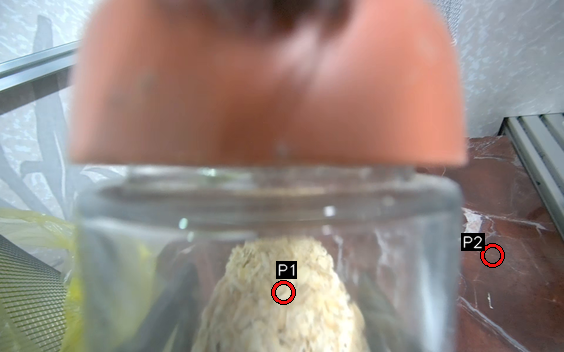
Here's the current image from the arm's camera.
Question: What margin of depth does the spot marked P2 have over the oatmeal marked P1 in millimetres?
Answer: ~195 mm

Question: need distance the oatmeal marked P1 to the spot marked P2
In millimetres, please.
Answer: ~352 mm

